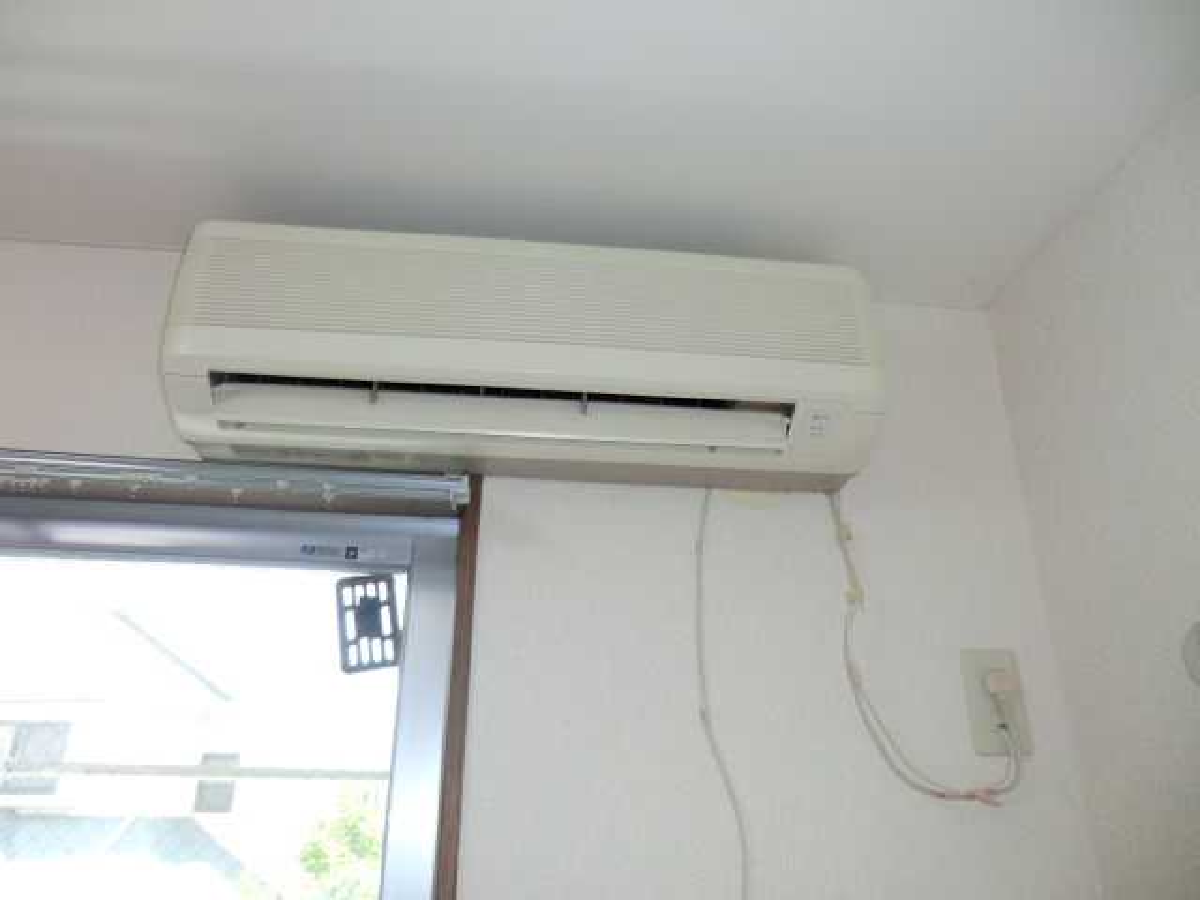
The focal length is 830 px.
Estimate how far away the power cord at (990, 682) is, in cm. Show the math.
Edges: (831, 493), (998, 806)
Actual size ≈ 41.8 cm
Apparent size = sqrt((998 - 831)^2 + (806 - 493)^2) = 355 px
Depth = focal length * actual size / apparent size = 830 * 41.8 / 355 = 97.7 cm
